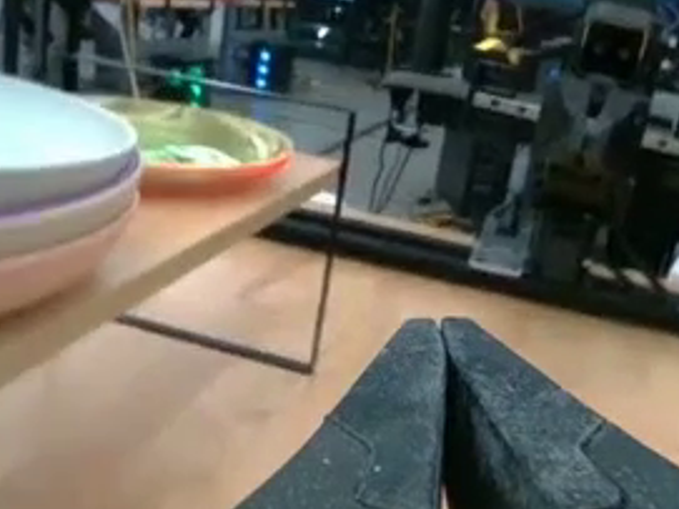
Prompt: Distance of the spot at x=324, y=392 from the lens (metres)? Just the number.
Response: 0.53

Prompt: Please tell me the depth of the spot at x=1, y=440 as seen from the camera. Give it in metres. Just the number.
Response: 0.43

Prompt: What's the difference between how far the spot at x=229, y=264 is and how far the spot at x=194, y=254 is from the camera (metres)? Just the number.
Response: 0.40

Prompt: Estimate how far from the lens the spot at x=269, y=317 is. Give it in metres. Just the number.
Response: 0.63

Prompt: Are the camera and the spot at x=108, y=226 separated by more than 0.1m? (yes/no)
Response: Yes.

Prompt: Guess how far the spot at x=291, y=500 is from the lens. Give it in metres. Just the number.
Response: 0.06

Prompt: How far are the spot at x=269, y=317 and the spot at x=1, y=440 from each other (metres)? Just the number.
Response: 0.24

